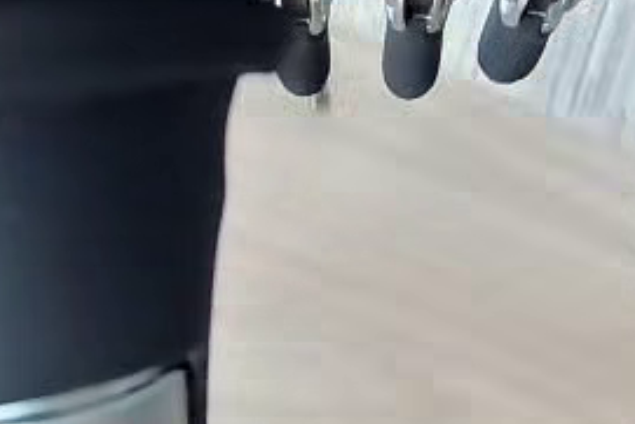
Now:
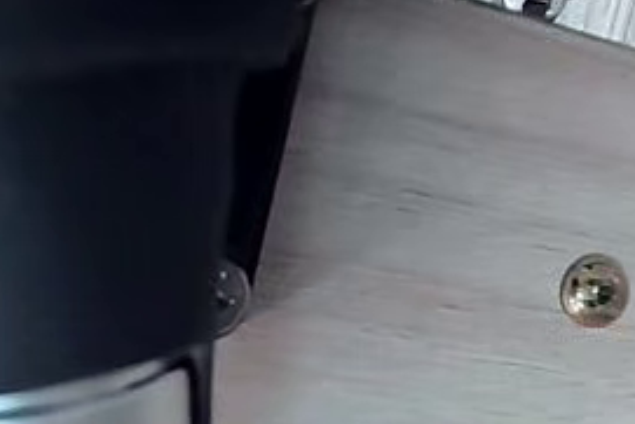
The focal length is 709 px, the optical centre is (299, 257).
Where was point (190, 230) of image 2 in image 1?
on the gripper
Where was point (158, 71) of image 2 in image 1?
on the gripper
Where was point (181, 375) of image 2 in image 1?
on the gripper
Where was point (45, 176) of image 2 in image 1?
on the gripper
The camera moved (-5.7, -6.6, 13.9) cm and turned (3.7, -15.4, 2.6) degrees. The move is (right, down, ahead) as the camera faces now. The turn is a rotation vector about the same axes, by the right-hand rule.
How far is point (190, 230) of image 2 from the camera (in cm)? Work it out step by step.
Same point in image 1: it moves with the camera, so can't triangulate
Depth by eye ~ 6.1 cm
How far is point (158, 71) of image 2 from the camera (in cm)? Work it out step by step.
Same point in image 1: it moves with the camera, so can't triangulate
Depth by eye ~ 5.5 cm
